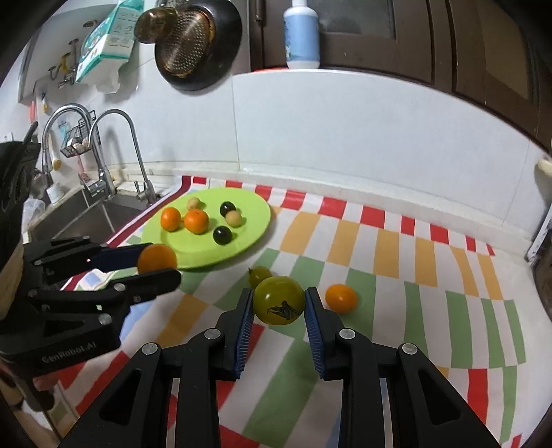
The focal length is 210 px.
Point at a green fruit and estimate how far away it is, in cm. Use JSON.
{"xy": [278, 297], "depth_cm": 10.5}
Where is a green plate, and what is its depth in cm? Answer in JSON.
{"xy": [196, 251], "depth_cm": 29.1}
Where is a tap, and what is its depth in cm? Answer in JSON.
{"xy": [148, 193], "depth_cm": 44.0}
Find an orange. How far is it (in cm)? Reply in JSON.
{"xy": [156, 257], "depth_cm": 13.8}
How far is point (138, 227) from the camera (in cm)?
35.6
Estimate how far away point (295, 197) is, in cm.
39.1
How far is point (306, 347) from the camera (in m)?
0.185
